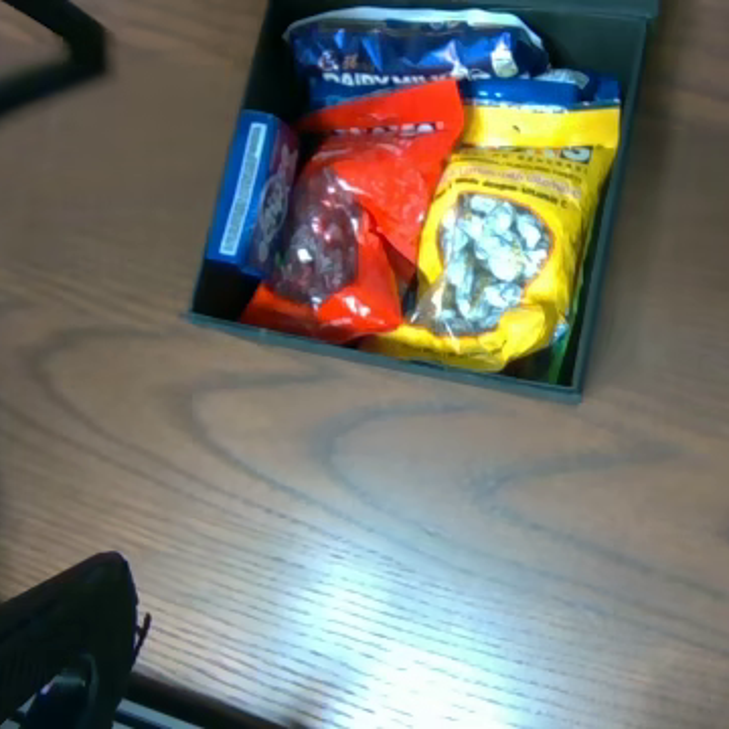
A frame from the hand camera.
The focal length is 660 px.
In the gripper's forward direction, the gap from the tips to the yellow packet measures 25 cm.
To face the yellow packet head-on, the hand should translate 3 cm to the right and 1 cm up.
